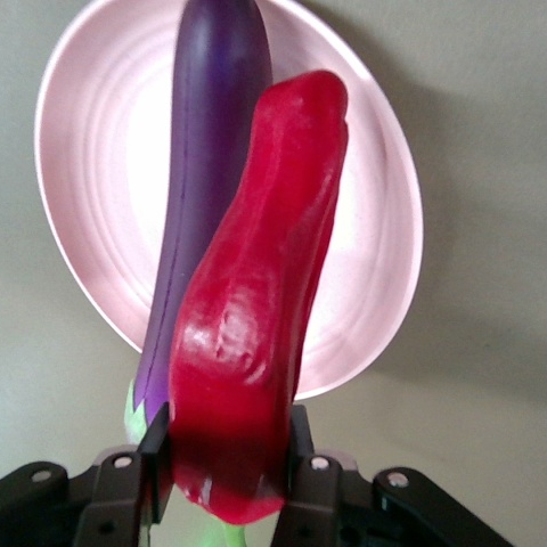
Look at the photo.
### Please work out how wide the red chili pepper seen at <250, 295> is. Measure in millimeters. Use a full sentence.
Edge to edge, the red chili pepper seen at <250, 295> spans 34 mm.

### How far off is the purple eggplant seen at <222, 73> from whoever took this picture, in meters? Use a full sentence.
Relative to the camera, the purple eggplant seen at <222, 73> sits at a depth of 0.142 m.

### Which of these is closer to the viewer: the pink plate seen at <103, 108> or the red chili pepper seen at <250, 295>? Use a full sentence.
Between the red chili pepper seen at <250, 295> and the pink plate seen at <103, 108>, the nearer to the camera turns out to be the red chili pepper.

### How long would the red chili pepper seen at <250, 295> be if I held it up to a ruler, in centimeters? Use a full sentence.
At its longest, the red chili pepper seen at <250, 295> measures roughly 12.6 cm.

